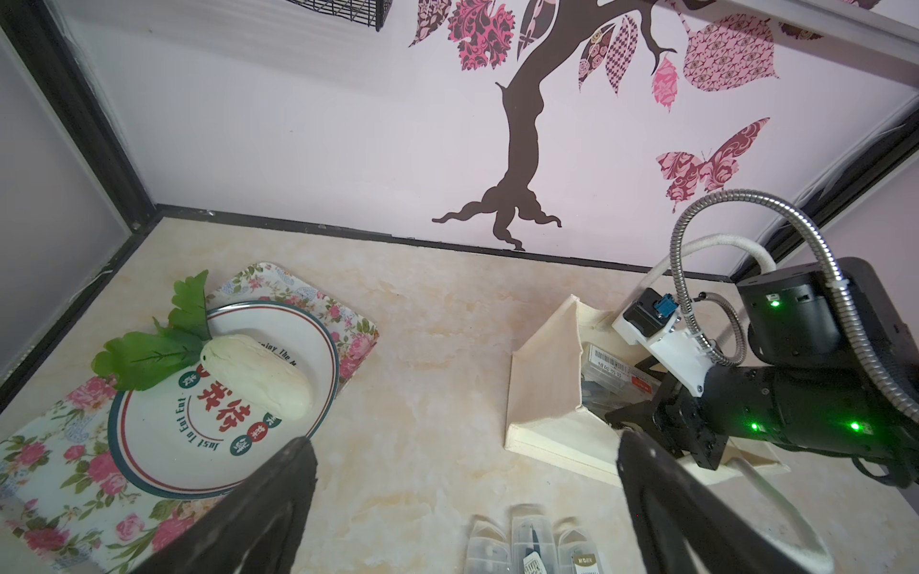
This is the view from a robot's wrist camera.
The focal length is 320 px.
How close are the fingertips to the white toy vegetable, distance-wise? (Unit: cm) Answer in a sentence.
Distance from the claw tips to the white toy vegetable is estimated at 31.8 cm.

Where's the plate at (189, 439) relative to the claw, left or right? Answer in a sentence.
Relative to the gripper, the plate is on the left.

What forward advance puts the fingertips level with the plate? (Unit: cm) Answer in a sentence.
To be level with the plate, the gripper must still advance 14.8 cm.

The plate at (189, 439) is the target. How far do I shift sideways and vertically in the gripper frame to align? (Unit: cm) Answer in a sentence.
The alignment correction needed for the plate at (189, 439) in gripper coordinates is 26.4 cm left and 18.5 cm down.

